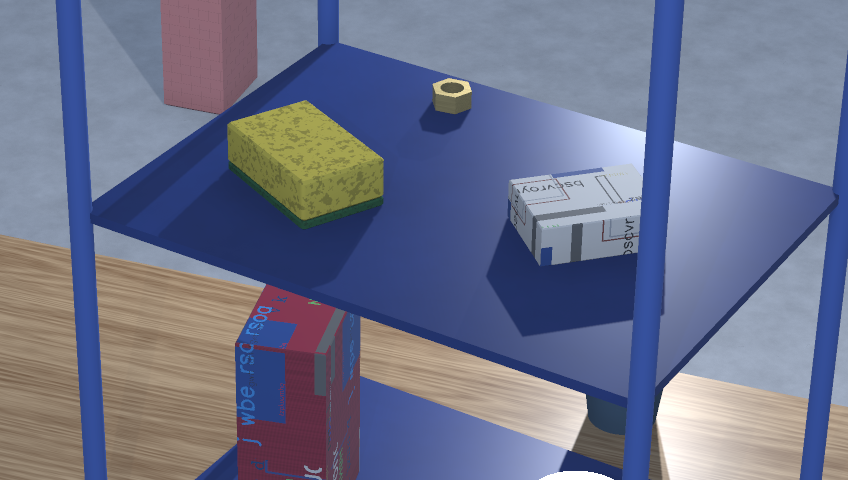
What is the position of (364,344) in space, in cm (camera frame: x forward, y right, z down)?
(212.2, -4.8, 8.5)

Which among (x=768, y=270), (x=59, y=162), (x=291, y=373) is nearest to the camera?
(x=768, y=270)

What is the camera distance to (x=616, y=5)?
15.629ft

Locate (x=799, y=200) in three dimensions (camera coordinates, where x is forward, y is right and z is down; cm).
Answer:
(174.1, 25.0, -2.6)

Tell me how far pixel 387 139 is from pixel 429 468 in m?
0.291

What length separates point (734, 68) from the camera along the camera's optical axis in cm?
455.6

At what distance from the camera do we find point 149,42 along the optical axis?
460.3 cm

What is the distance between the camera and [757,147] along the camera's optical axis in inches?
169.74

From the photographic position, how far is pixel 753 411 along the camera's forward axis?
204.9 cm

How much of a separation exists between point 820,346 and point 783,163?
2.483 meters

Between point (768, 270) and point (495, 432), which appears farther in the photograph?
point (495, 432)

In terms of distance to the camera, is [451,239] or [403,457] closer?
[451,239]

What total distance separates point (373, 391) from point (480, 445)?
0.357 feet

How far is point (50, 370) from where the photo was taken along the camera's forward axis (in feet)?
6.828

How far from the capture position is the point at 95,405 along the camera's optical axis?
5.856ft

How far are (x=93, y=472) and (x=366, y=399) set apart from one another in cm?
29.6

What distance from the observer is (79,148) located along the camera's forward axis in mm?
1682
